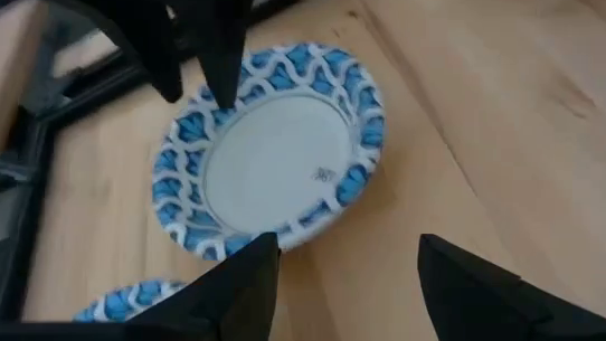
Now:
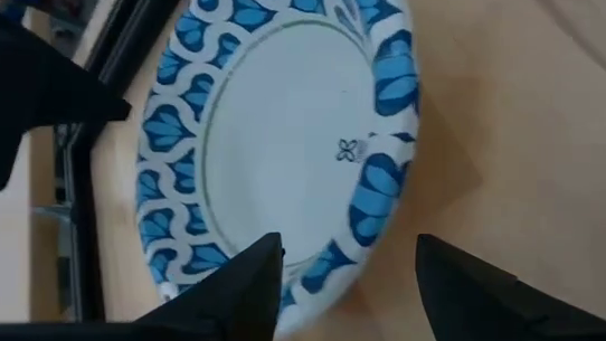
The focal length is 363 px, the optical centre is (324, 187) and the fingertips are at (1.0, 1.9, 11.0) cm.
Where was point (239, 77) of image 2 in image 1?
[255, 115]
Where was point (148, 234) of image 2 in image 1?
[162, 190]
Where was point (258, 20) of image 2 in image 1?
[284, 85]
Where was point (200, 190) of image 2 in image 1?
[201, 177]
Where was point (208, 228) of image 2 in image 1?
[203, 202]
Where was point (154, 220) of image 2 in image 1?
[168, 184]
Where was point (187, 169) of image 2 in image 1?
[196, 160]
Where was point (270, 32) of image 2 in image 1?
[287, 95]
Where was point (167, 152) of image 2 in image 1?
[188, 143]
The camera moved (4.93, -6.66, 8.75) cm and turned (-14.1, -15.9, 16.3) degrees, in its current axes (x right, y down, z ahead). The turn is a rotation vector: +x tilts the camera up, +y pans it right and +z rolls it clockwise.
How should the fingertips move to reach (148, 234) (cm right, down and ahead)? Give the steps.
In image 1: (162, 190)
Lens distortion: small
Corrected for the turn = (162, 190) rotated by (14.1, 15.9, -16.3) degrees = (264, 132)
Parallax in x = 264 - 148 = 116 px
Pixels from centre = 264 - 324 = -60 px
Depth = (focal length * move right - pixels from centre * move ahead) / parallax = (363 * 4.93 - (-60) * 8.75) / 116 = (1789.59 - (-525)) / 116 = 2314.59 / 116 = 20.0 cm
Right of the camera = (x - centre x) * depth / focal length = (148 - 324) * 20.0 / 363 = -9.7 cm
Down from the camera = (y - centre y) * depth / focal length = (234 - 187) * 20.0 / 363 = 2.6 cm
Offset = (right, down, depth) - fingertips = (-9.7, 2.6, 20.0) - (1.0, 1.9, 11.0) = (-10.7, 0.7, 9.0) cm
Between the fingers? no
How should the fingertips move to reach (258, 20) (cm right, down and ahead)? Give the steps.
In image 1: (284, 85)
Lens distortion: small
Corrected for the turn = (284, 85) rotated by (14.1, 15.9, -16.3) degrees = (342, -17)
Parallax in x = 342 - 258 = 84 px
Pixels from centre = 342 - 324 = 18 px
Depth = (focal length * move right - pixels from centre * move ahead) / parallax = (363 * 4.93 - 18 * 8.75) / 84 = (1789.59 - 157.5) / 84 = 1632.09 / 84 = 19.4 cm
Right of the camera = (x - centre x) * depth / focal length = (258 - 324) * 19.4 / 363 = -3.5 cm
Down from the camera = (y - centre y) * depth / focal length = (20 - 187) * 19.4 / 363 = -8.9 cm
Offset = (right, down, depth) - fingertips = (-3.5, -8.9, 19.4) - (1.0, 1.9, 11.0) = (-4.5, -10.8, 8.4) cm
Between the fingers? no
